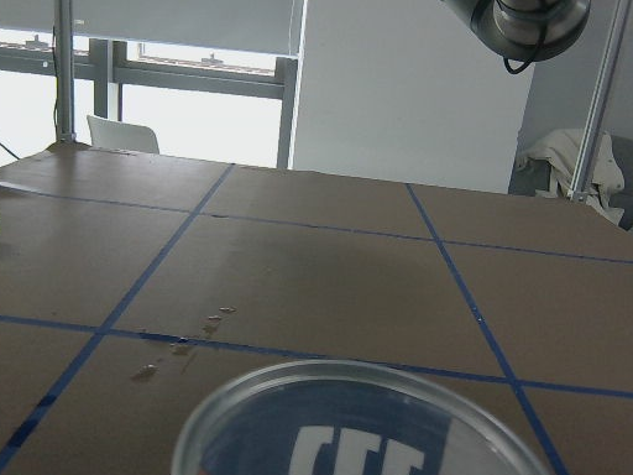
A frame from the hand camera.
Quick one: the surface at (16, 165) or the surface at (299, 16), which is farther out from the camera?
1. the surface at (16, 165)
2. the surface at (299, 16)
2. the surface at (299, 16)
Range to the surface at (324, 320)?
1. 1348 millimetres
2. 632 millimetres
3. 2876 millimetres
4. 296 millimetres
2. 632 millimetres
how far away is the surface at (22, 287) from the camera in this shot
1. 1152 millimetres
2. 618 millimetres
2. 618 millimetres
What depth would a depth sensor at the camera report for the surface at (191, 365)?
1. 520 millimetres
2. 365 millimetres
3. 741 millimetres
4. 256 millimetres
1. 520 millimetres
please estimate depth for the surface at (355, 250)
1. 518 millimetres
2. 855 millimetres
2. 855 millimetres
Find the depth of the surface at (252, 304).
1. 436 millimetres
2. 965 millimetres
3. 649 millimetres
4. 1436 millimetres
3. 649 millimetres
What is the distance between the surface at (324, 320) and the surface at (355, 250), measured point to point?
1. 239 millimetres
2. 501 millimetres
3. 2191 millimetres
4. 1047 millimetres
1. 239 millimetres
